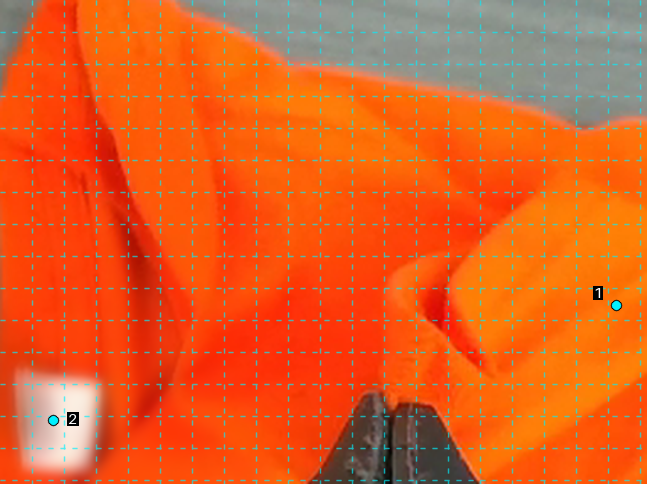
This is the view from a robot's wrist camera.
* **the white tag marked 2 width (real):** 0.021m
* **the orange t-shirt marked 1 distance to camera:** 0.305m
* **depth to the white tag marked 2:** 0.271m
